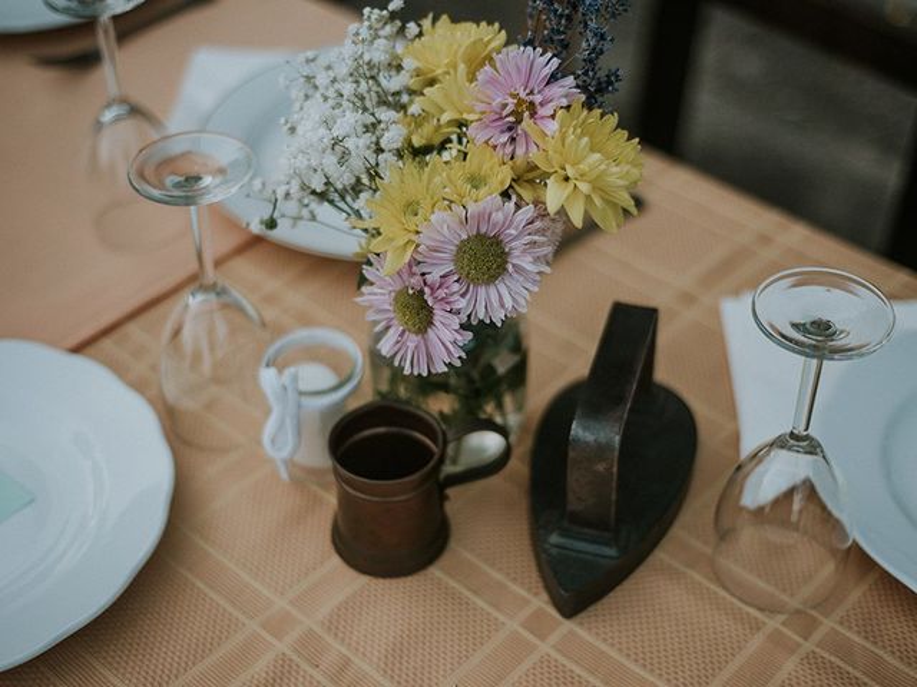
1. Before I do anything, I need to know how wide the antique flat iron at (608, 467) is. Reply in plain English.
About 8.4 cm.
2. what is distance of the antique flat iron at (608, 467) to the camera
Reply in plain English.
92.3 cm.
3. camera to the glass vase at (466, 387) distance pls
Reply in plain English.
Estimated at 96.5 cm.
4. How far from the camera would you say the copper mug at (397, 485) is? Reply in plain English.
Estimated at 91.2 cm.
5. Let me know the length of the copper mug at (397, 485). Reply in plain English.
Estimated 9.1 cm.
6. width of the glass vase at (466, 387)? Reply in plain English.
I'd estimate 8.1 cm.
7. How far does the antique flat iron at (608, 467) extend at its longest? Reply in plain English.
Somewhere around 17.0 cm.
